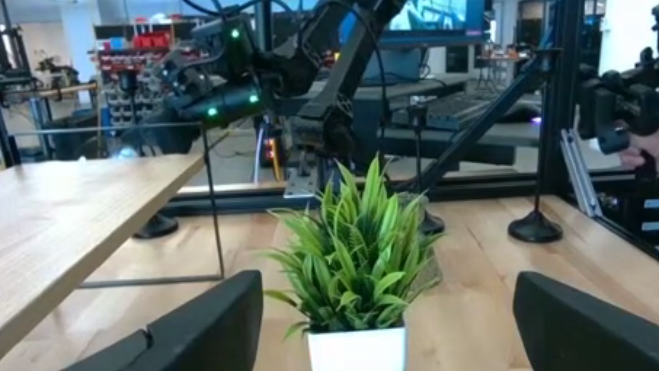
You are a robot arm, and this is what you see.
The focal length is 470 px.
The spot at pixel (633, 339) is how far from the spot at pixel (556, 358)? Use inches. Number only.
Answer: 0.8
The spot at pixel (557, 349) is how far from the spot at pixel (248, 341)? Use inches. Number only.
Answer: 2.4
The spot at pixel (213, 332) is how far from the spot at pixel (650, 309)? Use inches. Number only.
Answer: 19.8
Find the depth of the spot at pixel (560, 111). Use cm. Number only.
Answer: 73.6
